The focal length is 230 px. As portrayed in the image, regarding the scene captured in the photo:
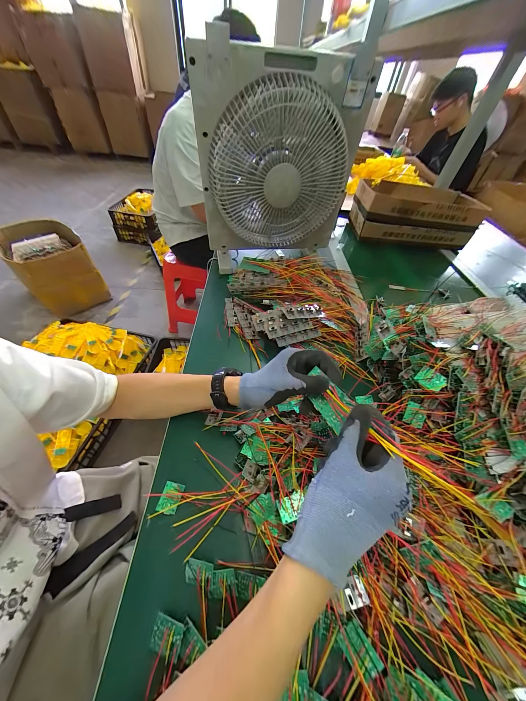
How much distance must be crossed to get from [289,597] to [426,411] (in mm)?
306

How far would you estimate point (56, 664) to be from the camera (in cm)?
27.3

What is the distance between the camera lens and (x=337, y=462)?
7.98 inches

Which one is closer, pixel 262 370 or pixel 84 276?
pixel 262 370

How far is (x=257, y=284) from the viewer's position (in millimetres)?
558

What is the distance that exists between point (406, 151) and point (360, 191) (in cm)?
148.6

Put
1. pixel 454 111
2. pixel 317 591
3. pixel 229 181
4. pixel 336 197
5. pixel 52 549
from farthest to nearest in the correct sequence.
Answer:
pixel 454 111
pixel 336 197
pixel 229 181
pixel 52 549
pixel 317 591

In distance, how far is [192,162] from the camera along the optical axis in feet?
2.663

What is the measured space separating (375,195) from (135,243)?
86.61 inches

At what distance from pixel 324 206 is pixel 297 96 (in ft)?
0.713

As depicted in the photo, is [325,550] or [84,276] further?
[84,276]

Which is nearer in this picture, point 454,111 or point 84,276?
point 84,276

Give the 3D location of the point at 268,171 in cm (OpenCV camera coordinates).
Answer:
(1.3, -39.4, 51.2)

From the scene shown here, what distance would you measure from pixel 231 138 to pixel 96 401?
1.810ft

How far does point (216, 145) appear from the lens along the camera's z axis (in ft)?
1.617

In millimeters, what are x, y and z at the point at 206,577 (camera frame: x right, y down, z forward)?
(-64, 260, 267)

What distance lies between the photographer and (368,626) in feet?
0.784

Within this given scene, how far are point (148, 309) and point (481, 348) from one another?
178.2 centimetres

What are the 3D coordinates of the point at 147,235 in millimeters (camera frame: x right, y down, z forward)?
(-1059, -1056, 2137)

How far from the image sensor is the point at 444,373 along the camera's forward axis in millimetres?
347

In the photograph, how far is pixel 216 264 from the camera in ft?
2.444

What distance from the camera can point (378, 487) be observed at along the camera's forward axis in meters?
0.184

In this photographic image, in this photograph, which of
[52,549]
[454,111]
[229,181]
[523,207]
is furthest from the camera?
[454,111]
